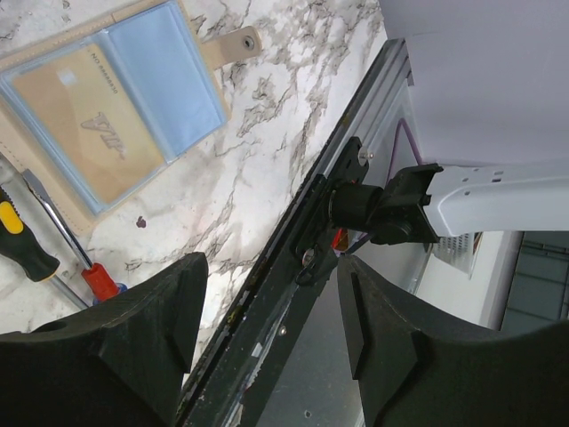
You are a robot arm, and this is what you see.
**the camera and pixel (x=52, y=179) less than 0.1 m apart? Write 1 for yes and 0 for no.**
0

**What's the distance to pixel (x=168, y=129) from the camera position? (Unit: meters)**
~0.257 m

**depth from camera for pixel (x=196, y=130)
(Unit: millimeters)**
~276 mm

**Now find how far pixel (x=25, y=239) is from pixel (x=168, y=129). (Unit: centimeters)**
~11.7 cm

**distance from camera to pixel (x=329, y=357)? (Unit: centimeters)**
~57.0 cm

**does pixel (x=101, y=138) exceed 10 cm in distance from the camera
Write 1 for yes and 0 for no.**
1

